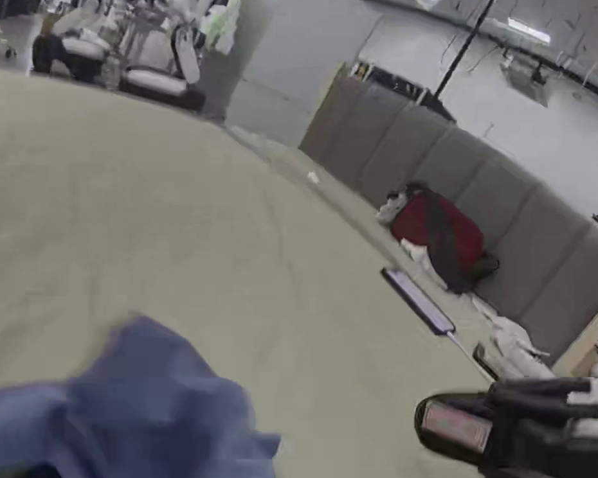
From where the camera stands, is the spot at <50, 376> or the spot at <183, 268> closer?
Answer:
spot at <50, 376>
If you measured straight from the spot at <50, 376> to the spot at <287, 345> with a ruler, what would you get? (in mm)
Answer:
202
Is the distance from the camera to the spot at <287, 345> greater than the distance to the spot at <54, 37>?
Answer:
No.
Straight-line distance, the spot at <219, 65> to the spot at <551, 139>? (in mm)
Answer:
5517
